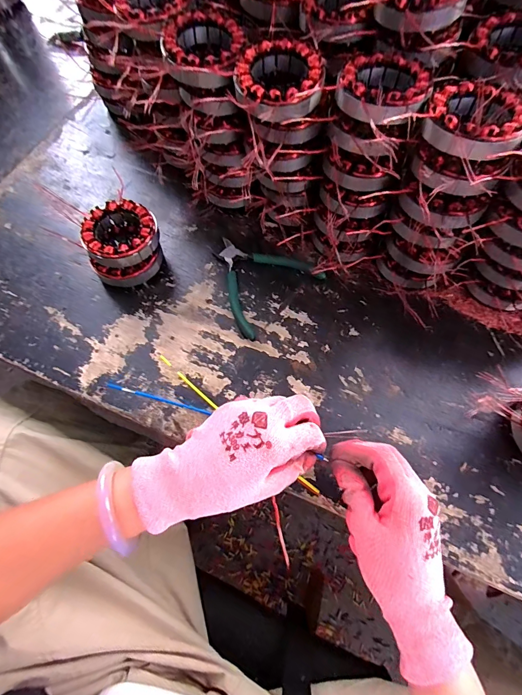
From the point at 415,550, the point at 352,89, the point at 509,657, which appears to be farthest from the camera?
the point at 509,657

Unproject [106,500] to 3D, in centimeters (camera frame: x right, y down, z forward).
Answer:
(-11.2, 11.1, 25.4)

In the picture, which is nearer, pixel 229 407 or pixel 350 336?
pixel 229 407

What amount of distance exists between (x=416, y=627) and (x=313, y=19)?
561 mm

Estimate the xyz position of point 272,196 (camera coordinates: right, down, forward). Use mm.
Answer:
(14, -194, 443)

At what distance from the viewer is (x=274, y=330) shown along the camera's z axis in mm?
423

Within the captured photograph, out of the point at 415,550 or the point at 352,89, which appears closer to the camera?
the point at 415,550

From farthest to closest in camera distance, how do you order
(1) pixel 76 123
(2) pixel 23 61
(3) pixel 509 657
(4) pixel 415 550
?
(2) pixel 23 61, (1) pixel 76 123, (3) pixel 509 657, (4) pixel 415 550

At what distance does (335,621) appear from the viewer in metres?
0.753

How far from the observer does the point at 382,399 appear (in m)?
0.382

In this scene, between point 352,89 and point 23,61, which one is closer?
point 352,89

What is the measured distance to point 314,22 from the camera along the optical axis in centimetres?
37.1

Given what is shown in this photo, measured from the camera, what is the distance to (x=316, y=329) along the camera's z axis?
422mm

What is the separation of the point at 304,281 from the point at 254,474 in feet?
0.903

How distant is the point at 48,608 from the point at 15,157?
615 mm

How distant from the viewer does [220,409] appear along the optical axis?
0.945 ft

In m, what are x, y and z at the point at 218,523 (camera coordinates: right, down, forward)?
(-0.102, 0.424, 0.837)

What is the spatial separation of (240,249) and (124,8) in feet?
0.905

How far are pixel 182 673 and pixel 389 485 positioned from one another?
312 millimetres

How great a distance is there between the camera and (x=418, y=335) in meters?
0.413

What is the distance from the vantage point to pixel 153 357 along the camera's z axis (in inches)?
16.07

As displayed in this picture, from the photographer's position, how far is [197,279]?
456 mm

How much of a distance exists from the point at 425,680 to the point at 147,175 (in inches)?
25.69
